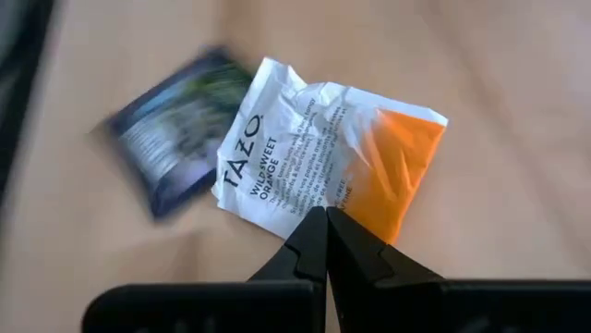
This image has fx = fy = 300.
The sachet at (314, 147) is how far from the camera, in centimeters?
roughly 11.8 cm

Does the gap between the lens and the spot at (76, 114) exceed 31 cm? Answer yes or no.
no

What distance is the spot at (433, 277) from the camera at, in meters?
roughly 0.062 m

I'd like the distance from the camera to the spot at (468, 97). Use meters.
roughly 0.126 m

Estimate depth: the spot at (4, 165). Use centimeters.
roughly 14.4 cm

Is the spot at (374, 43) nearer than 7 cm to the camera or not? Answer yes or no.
no

